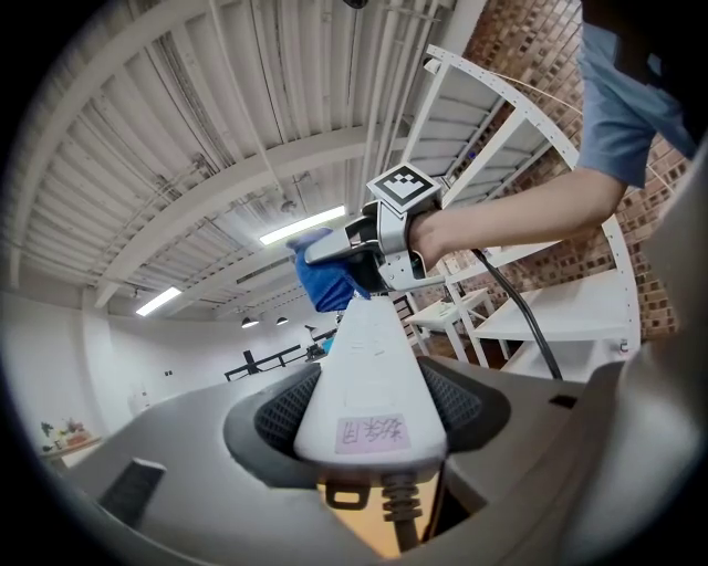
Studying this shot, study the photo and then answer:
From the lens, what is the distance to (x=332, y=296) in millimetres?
204

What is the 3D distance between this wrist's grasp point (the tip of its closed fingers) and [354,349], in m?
0.017

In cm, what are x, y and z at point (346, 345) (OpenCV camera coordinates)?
(-1.1, 4.5, 10.7)

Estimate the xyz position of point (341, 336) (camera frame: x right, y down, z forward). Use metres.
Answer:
(-0.016, 0.041, 0.115)

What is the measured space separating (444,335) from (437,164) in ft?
8.670

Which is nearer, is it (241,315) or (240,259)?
(240,259)

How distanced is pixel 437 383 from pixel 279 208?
274.2 centimetres

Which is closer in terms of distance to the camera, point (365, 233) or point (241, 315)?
point (365, 233)

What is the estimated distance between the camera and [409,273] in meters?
0.161

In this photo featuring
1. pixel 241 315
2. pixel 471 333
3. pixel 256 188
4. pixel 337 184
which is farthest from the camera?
pixel 241 315

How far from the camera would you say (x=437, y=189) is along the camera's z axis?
0.150 metres

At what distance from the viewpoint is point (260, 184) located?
1.376 metres

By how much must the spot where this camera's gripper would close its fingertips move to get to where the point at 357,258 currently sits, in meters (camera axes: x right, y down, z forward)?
(-0.015, -0.081, 0.103)

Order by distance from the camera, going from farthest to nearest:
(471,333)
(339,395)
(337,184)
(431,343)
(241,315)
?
(241,315), (431,343), (337,184), (471,333), (339,395)

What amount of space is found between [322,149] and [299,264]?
1.732m

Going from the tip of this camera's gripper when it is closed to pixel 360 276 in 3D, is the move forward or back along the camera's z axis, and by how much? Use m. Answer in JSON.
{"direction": "forward", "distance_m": 0.107}

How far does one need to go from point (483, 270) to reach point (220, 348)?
5.425 meters

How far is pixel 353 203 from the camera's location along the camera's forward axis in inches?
115.85

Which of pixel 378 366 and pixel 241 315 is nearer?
pixel 378 366

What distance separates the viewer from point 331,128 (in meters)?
1.427

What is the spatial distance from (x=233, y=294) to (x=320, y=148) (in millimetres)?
4127

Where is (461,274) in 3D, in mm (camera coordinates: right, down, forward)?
(623, -28, 972)

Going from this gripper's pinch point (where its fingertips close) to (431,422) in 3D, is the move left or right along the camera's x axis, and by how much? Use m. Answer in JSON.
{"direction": "right", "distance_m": 0.018}

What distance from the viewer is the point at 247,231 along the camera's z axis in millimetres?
2295

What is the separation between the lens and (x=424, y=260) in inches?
6.64

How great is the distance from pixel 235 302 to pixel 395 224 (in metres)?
5.124

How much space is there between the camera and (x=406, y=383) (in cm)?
7.2
